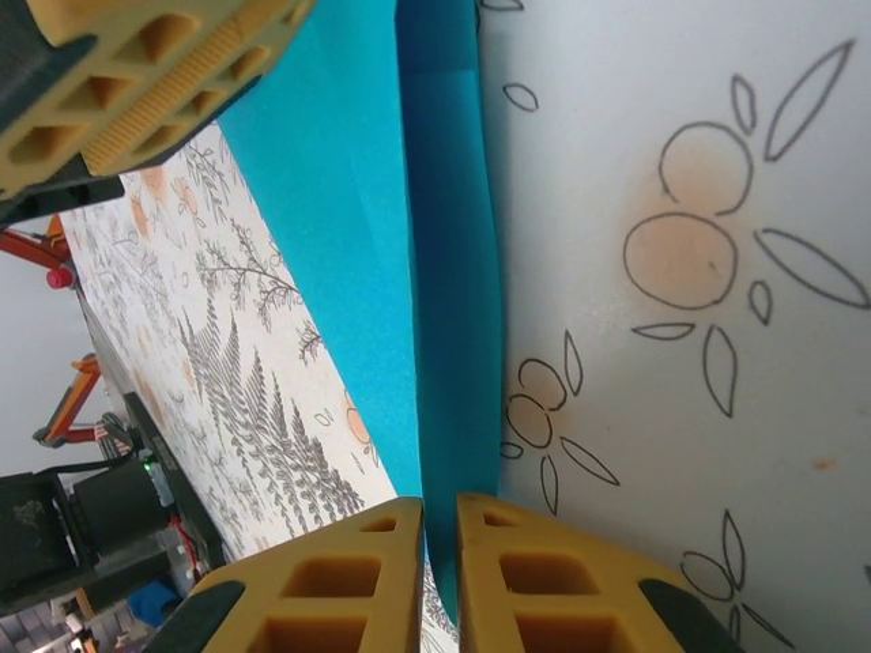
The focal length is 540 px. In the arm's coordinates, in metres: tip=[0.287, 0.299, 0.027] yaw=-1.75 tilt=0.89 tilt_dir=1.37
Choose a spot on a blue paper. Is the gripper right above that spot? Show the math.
Blue paper: pixel (398, 377)
Spot straight below the gripper: (490, 489)
Error right in the picture ≈ -0.020 m
Error up in the picture ≈ 0.019 m
Picture right, in the arm's axes = (cos(yaw), sin(yaw)) = (cos(-1.75), sin(-1.75)) = (-0.178, -0.984)
Picture up, in the arm's axes = (-sin(yaw), cos(yaw)) = (0.984, -0.178)
Move = error right * picture right + error up * picture up = -0.020 * (-0.178, -0.984) + 0.019 * (0.984, -0.178) = (0.022, 0.016) m
Target = tip + move = (0.287, 0.299) + (0.022, 0.016) = (0.309, 0.315) m
Length of the move = sqrt(0.022^2 + 0.016^2) = 0.027 m
Lined up (within 0.02 m)? 0.027 >= 0.02, so no
